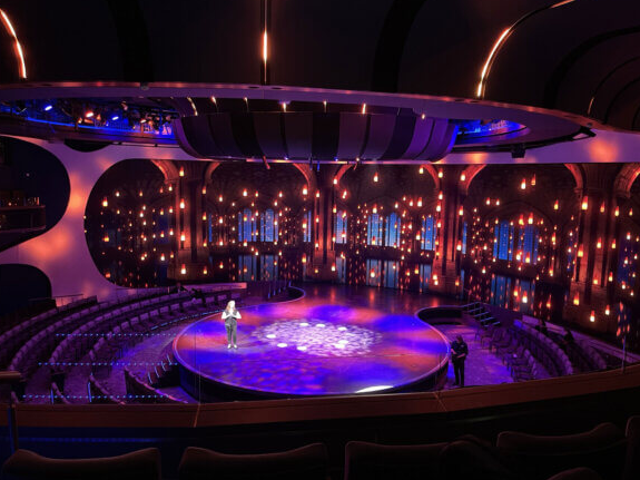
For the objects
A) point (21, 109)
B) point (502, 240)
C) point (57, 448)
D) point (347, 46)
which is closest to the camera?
point (57, 448)

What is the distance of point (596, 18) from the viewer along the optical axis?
3.45 meters

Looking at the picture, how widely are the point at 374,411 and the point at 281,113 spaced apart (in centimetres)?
299

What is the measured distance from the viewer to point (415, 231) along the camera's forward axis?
19.7 metres

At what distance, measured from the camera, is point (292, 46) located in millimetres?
3263

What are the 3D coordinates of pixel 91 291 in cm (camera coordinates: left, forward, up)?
(749, 1549, -168)

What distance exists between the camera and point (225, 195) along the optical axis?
20644mm

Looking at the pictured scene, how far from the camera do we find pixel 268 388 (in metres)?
8.15

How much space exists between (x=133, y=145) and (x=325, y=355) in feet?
32.8

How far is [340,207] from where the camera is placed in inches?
814

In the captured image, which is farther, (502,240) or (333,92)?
(502,240)

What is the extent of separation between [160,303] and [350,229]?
30.7 feet

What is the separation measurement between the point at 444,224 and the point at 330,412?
15621 mm

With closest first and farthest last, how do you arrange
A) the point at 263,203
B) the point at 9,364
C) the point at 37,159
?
the point at 9,364, the point at 37,159, the point at 263,203

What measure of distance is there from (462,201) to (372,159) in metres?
11.5

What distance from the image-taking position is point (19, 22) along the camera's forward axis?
3.22m

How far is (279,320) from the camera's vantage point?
41.5 feet

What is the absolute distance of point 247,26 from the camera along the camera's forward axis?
3160 mm

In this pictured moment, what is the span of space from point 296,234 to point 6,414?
1898 cm

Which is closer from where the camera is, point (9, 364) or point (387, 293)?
point (9, 364)

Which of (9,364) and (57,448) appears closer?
(57,448)

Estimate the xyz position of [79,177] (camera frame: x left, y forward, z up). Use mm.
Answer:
(7634, 15014, 1978)

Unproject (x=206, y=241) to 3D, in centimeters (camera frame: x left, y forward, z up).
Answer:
(446, 1857, -4)
